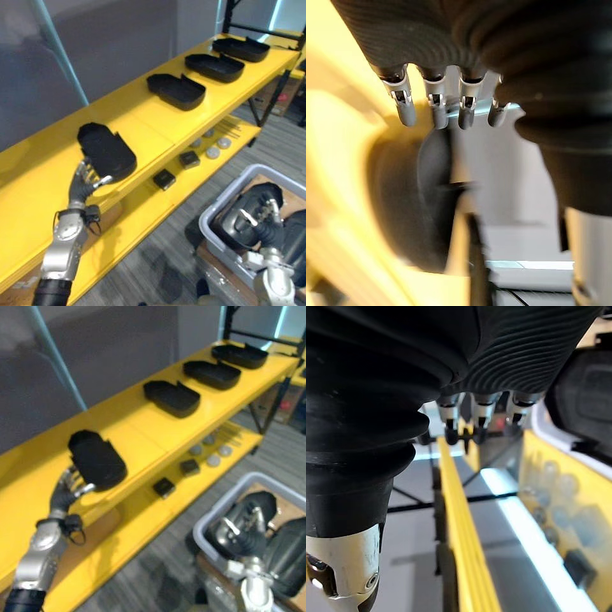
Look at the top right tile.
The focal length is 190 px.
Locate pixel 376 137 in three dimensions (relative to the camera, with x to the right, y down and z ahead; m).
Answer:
(-0.094, -0.017, 0.216)

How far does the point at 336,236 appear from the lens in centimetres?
16.9

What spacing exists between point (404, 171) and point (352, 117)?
73 mm

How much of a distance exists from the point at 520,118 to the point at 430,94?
8.4 cm

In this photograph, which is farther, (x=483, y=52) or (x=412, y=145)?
(x=412, y=145)

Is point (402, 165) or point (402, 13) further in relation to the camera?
point (402, 165)

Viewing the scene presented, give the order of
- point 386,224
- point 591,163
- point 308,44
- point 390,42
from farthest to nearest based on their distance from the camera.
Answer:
point 386,224 > point 308,44 > point 390,42 > point 591,163

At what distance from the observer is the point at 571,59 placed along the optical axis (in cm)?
4.8

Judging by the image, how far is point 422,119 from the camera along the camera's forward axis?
0.825ft

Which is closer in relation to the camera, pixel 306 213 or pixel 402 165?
pixel 306 213

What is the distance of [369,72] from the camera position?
0.672ft

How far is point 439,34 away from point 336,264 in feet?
0.74

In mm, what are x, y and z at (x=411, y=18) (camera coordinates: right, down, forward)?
(-16, -44, 64)

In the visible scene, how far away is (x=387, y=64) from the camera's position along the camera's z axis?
0.10m

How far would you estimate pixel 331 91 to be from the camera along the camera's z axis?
16.9cm

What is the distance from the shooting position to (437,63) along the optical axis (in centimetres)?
9.3

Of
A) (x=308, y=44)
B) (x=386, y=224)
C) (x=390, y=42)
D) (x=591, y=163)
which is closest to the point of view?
(x=591, y=163)

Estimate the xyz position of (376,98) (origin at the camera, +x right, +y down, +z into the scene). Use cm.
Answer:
(-9.1, -5.9, 21.1)

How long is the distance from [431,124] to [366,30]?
6.81 inches

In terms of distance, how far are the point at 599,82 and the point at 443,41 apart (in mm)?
55

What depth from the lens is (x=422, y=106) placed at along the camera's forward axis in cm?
27.3

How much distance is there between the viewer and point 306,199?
153 millimetres

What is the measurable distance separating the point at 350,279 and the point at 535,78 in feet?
0.82
